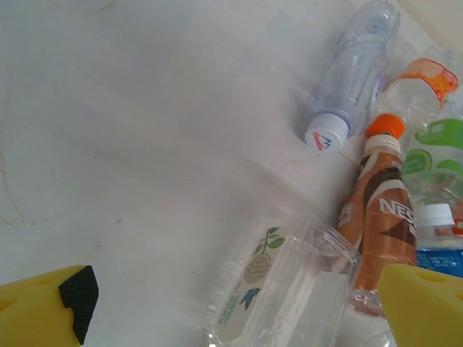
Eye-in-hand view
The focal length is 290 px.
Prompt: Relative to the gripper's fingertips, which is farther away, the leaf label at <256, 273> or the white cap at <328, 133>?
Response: the white cap

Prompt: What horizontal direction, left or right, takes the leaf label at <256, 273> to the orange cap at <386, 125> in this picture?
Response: right

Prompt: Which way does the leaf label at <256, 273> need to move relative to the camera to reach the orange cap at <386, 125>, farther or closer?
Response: farther

